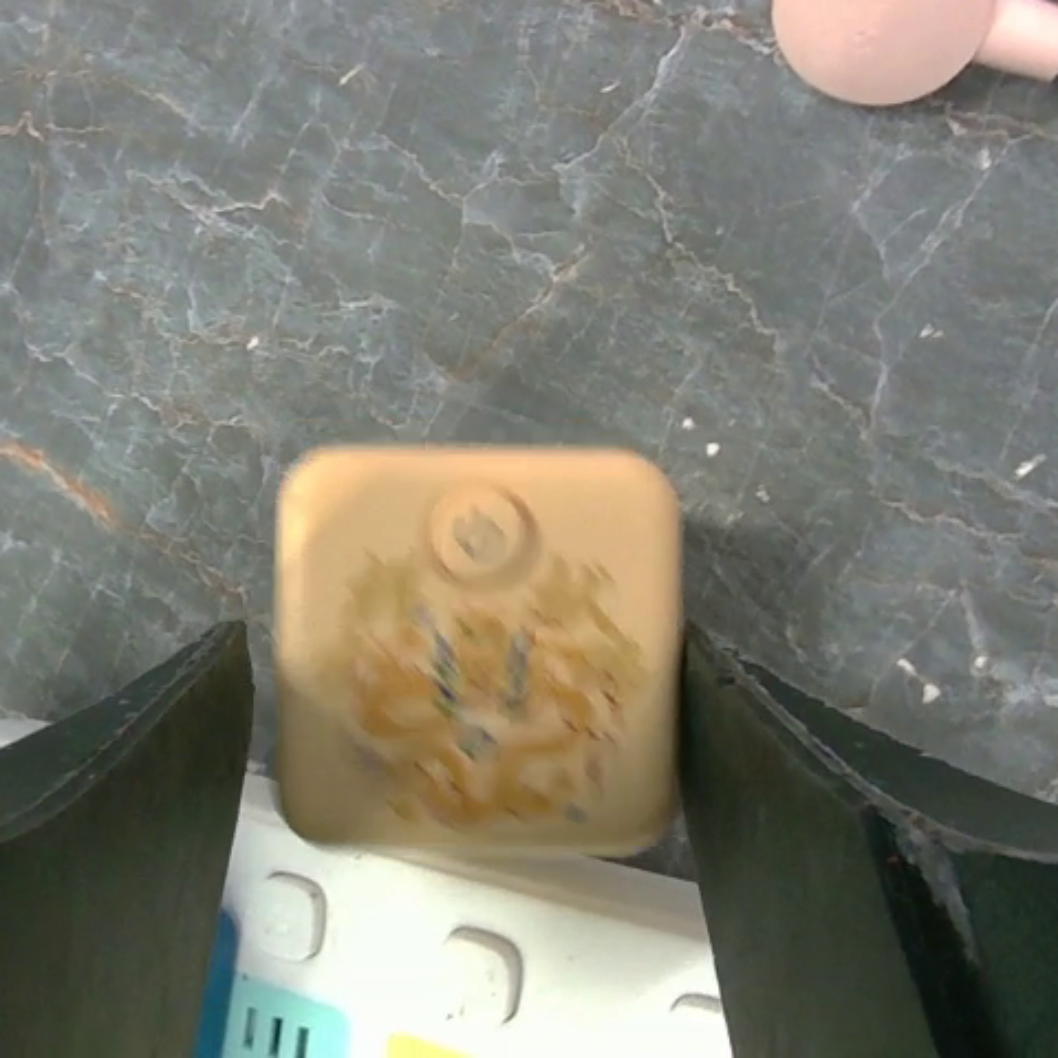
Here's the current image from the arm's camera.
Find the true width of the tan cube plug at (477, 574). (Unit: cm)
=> 5.5
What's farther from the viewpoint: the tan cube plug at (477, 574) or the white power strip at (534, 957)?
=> white power strip
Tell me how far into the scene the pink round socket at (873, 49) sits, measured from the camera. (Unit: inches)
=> 6.7
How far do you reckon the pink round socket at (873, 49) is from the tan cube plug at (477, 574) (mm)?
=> 124
